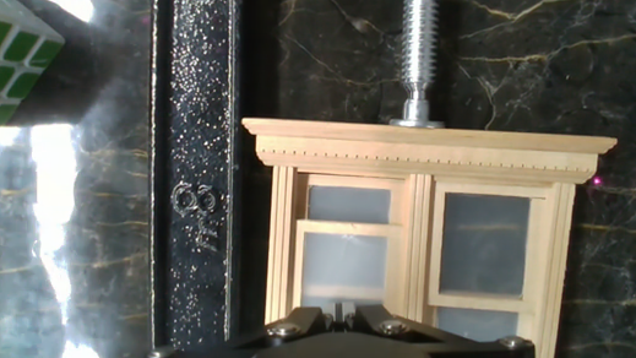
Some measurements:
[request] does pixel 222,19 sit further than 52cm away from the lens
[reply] no
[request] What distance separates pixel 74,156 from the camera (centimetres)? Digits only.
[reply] 27.6
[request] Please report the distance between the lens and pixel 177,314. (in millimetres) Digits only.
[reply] 272
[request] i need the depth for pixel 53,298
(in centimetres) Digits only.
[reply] 28.5
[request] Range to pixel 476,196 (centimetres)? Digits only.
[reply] 25.6
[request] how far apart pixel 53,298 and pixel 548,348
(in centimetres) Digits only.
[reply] 24.2
